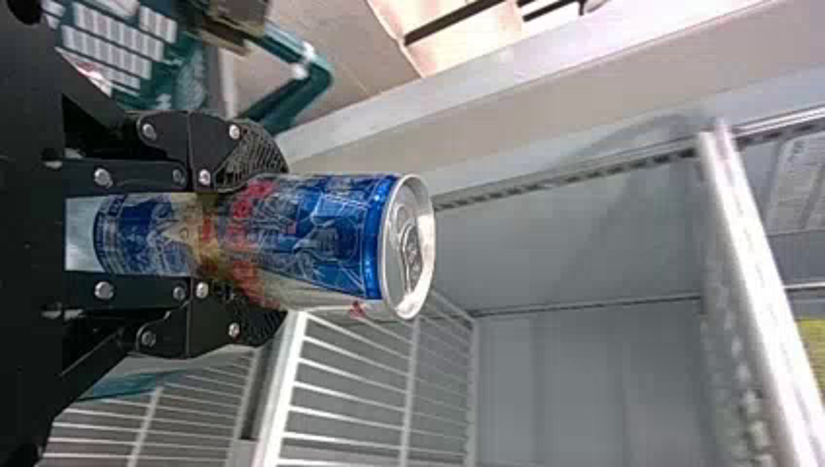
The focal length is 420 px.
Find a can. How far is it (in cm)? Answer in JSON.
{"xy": [316, 240], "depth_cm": 13.0}
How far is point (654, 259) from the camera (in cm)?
40.1
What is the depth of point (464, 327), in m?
0.585
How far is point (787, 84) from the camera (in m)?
0.218
